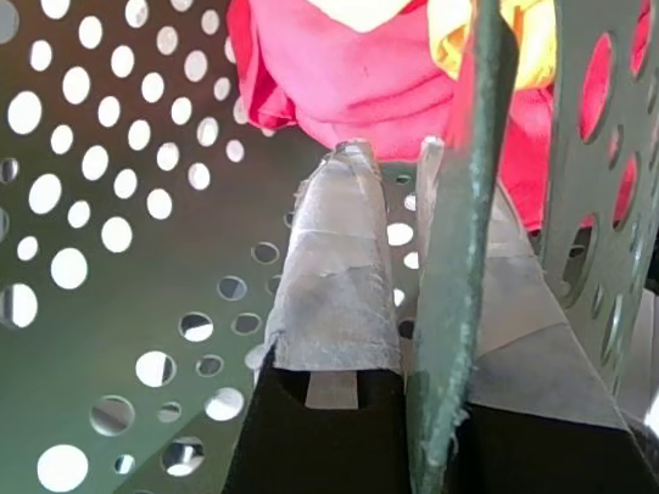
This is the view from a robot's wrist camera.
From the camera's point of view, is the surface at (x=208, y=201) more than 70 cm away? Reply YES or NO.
NO.

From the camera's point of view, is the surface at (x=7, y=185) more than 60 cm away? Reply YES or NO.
NO.

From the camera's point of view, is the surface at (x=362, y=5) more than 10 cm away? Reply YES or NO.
YES.

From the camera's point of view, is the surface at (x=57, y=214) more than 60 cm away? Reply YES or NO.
NO.

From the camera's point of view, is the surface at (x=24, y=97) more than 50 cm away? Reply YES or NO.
NO.

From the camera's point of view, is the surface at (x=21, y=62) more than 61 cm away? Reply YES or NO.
NO.

